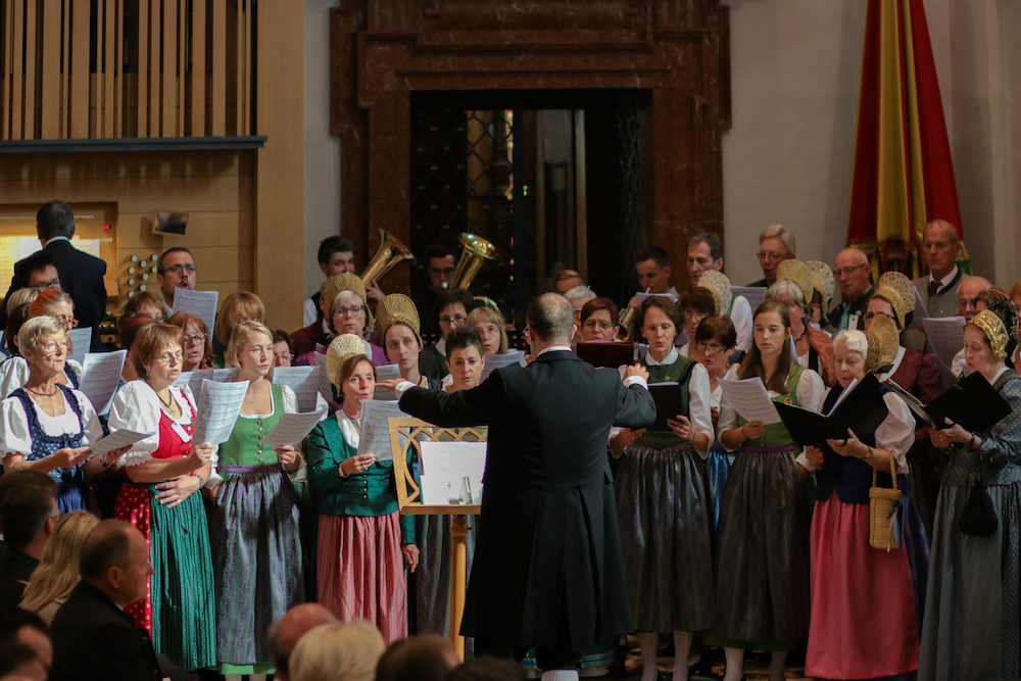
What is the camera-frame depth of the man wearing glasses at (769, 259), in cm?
1296.1
